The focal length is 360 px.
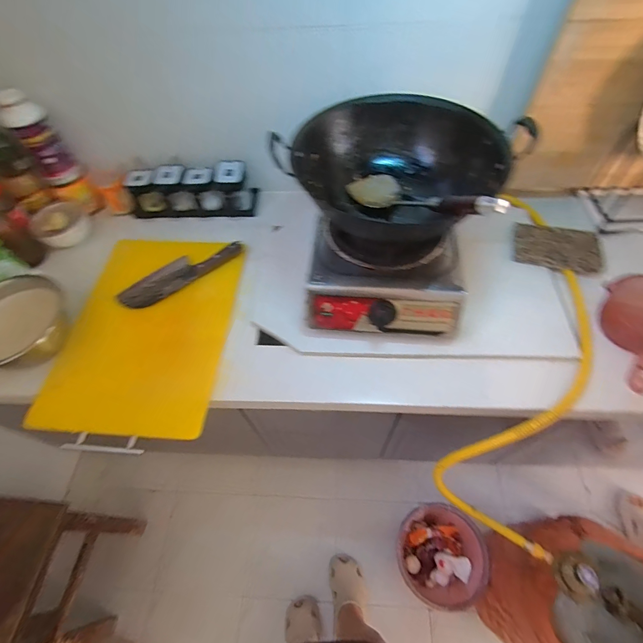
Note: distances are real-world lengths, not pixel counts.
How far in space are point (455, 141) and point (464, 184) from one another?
0.08 m

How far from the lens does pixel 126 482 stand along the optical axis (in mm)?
1296

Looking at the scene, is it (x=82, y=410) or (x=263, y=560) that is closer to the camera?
(x=82, y=410)

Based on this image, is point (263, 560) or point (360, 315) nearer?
point (360, 315)

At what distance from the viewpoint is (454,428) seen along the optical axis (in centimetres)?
124.6

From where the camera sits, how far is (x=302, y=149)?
655 millimetres

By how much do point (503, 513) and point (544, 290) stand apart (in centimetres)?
93.3

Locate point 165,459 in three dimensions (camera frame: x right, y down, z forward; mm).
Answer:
(-590, 519, 1340)

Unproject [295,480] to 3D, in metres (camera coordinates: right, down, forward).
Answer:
(-0.097, 0.600, 1.344)

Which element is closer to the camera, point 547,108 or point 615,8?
point 615,8

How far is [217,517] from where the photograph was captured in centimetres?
128.8

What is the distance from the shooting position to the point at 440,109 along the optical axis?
66.6 cm

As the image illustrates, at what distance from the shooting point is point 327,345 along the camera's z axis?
2.289 ft

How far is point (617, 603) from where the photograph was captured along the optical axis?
25.29 inches

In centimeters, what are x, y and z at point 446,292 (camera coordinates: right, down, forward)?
(22.6, -5.3, 64.3)

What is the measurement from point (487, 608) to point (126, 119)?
1.59 meters

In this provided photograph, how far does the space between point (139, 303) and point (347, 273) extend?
45.3cm

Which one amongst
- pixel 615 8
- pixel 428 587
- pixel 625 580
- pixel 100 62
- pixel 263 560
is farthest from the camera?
pixel 263 560

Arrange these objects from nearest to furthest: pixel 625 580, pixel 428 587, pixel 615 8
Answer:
pixel 615 8 → pixel 625 580 → pixel 428 587

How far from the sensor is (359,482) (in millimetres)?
1330

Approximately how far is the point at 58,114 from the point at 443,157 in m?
0.85

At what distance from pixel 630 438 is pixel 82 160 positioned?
1.98 metres

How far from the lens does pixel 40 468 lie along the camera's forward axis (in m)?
1.11
